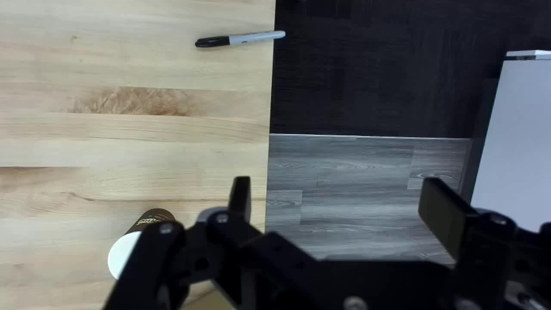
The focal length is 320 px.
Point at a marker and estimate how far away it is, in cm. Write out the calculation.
Position in the image: (238, 39)
Edges: (195, 43), (284, 34)
Size in the image = √((284 - 195)² + (43 - 34)²) = 89 px
Real size ≈ 13.7 cm
Distance = focal length · real size / size in the image = 320 · 13.7 / 89 = 49.3 cm
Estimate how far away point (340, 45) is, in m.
1.403
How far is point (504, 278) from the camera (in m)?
0.081
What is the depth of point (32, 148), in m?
0.490
